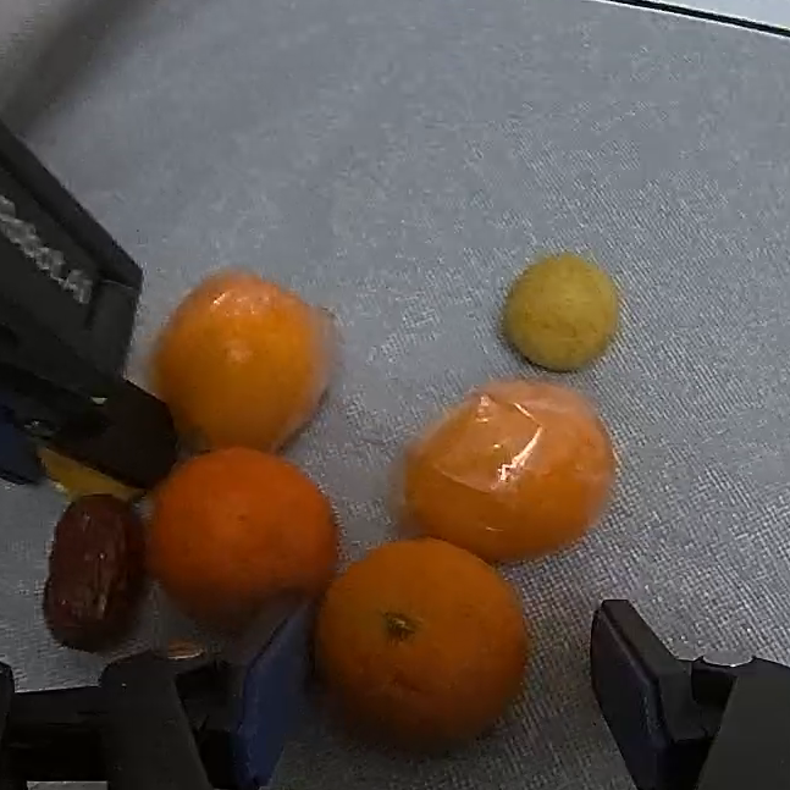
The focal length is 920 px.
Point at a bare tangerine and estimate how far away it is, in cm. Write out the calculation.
Position in the image: (423, 641)
Endpoints: (402, 747), (441, 541)
Span in pixels = √((441 − 402)² + (747 − 541)²) = 210 px
Real span ≈ 3.7 cm
Depth = focal length × real span / span in pixels = 920 × 3.7 / 210 = 16.2 cm
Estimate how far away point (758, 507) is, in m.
0.186
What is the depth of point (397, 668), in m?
0.147
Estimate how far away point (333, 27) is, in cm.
31.8
